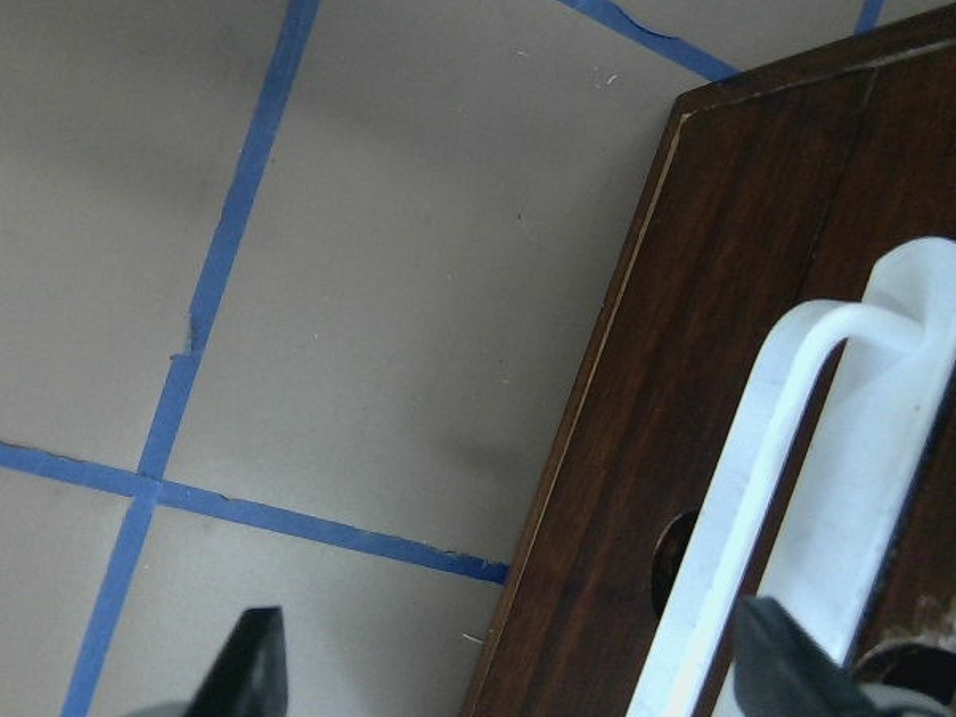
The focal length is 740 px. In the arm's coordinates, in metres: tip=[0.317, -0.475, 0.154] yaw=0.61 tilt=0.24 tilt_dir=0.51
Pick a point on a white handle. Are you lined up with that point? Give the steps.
White handle: pixel (904, 319)
Going straight down, the gripper lands at: (389, 444)
Offset right in the image ≈ 0.093 m
Offset up in the image ≈ 0.063 m
Image right, in the arm's axes = (cos(yaw), sin(yaw)) = (cos(0.61), sin(0.61)) = (0.820, 0.573)
Image up, in the arm's axes = (-sin(yaw), cos(yaw)) = (-0.573, 0.820)
Move = offset right × image right + offset up × image up = 0.093 × (0.820, 0.573) + 0.063 × (-0.573, 0.820) = (0.040, 0.105) m
New position = tip + move = (0.317, -0.475) + (0.040, 0.105) = (0.357, -0.370) m
Length of the move = √(0.040² + 0.105²) = 0.112 m
Lined up (within 0.02 m)? 0.112 ≥ 0.02, so no
